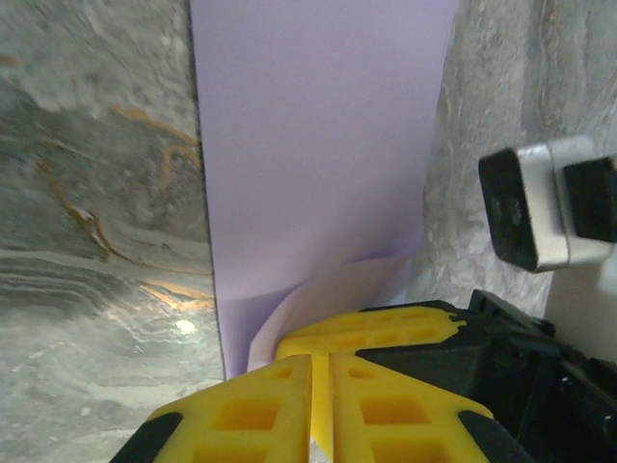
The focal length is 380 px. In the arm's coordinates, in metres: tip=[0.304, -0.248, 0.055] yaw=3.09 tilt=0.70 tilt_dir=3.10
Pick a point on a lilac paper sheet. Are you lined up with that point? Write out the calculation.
Lilac paper sheet: pixel (318, 91)
Where the gripper would land if lowered straight down: (236, 300)
Error right in the picture ≈ 0.032 m
Error up in the picture ≈ 0.061 m
Picture right, in the arm's axes = (cos(yaw), sin(yaw)) = (cos(3.09), sin(3.09)) = (-0.999, 0.052)
Picture up, in the arm's axes = (-sin(yaw), cos(yaw)) = (-0.052, -0.999)
Move = error right × picture right + error up × picture up = 0.032 × (-0.999, 0.052) + 0.061 × (-0.052, -0.999) = (-0.035, -0.059) m
Target = tip + move = (0.304, -0.248) + (-0.035, -0.059) = (0.269, -0.307) m
Length of the move = √((-0.035)² + (-0.059)²) = 0.069 m
Lined up (within 0.02 m)? 0.069 ≥ 0.02, so no
